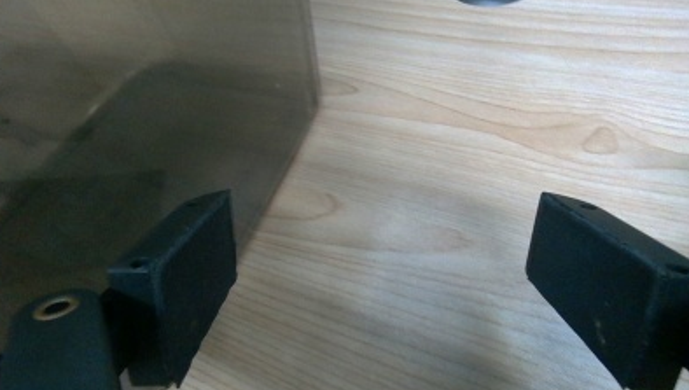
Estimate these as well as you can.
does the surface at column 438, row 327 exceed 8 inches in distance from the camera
No.
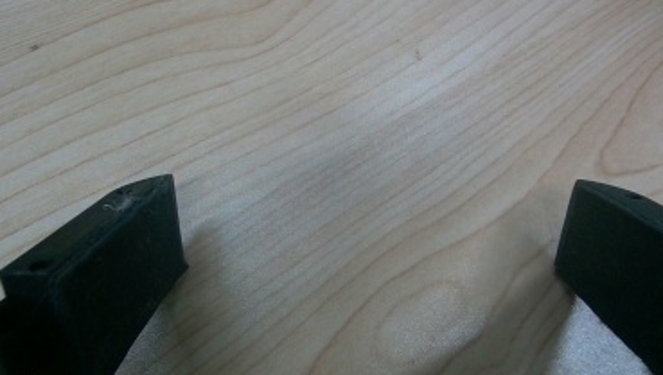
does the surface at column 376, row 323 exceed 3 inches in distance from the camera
Yes.
